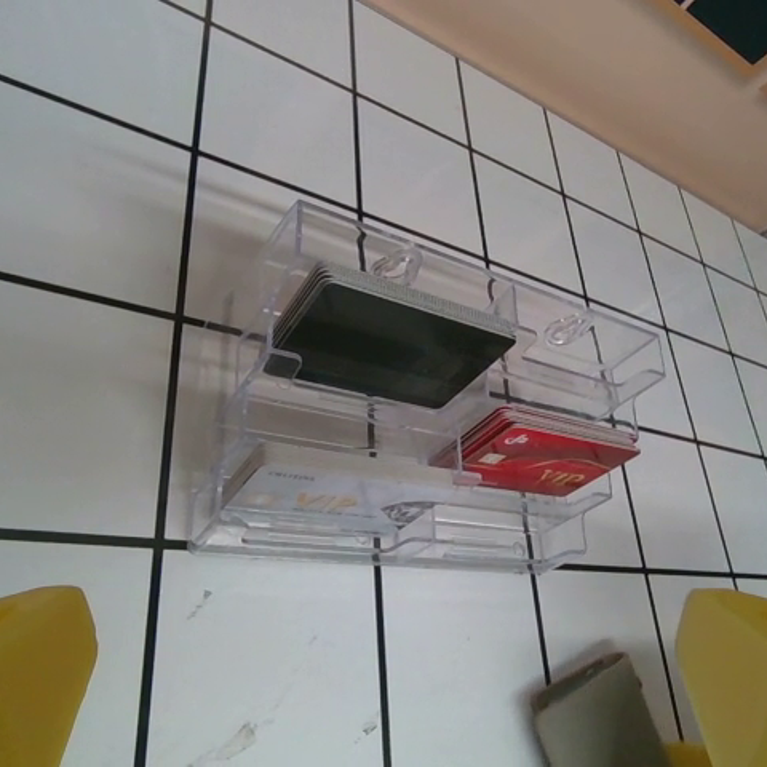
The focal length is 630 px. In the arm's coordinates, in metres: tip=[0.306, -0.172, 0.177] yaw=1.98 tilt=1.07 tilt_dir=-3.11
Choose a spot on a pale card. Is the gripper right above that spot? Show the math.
Pale card: at (309, 488)
Going straight down, the gripper lands at: (111, 677)
Offset right in the image ≈ 0.049 m
Offset up in the image ≈ 0.066 m
Image right, in the arm's axes = (cos(yaw), sin(yaw)) = (cos(1.98), sin(1.98)) = (-0.398, 0.917)
Image up, in the arm's axes = (-sin(yaw), cos(yaw)) = (-0.917, -0.398)
Move = offset right × image right + offset up × image up = 0.049 × (-0.398, 0.917) + 0.066 × (-0.917, -0.398) = (-0.080, 0.019) m
New position = tip + move = (0.306, -0.172) + (-0.080, 0.019) = (0.226, -0.153) m
Length of the move = √((-0.080)² + 0.019²) = 0.082 m
Lined up (within 0.02 m)? 0.082 ≥ 0.02, so no
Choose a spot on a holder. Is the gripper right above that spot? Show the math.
Holder: at (596, 711)
Going straight down, the gripper lands at: (111, 677)
Offset right in the image ≈ 0.230 m
Offset up in the image ≈ -0.008 m
Image right, in the arm's axes = (cos(yaw), sin(yaw)) = (cos(1.98), sin(1.98)) = (-0.398, 0.917)
Image up, in the arm's axes = (-sin(yaw), cos(yaw)) = (-0.917, -0.398)
Move = offset right × image right + offset up × image up = 0.230 × (-0.398, 0.917) + (-0.008) × (-0.917, -0.398) = (-0.084, 0.214) m
New position = tip + move = (0.306, -0.172) + (-0.084, 0.214) = (0.222, 0.042) m
Length of the move = √((-0.084)² + 0.214²) = 0.230 m
Lined up (within 0.02 m)? 0.230 ≥ 0.02, so no
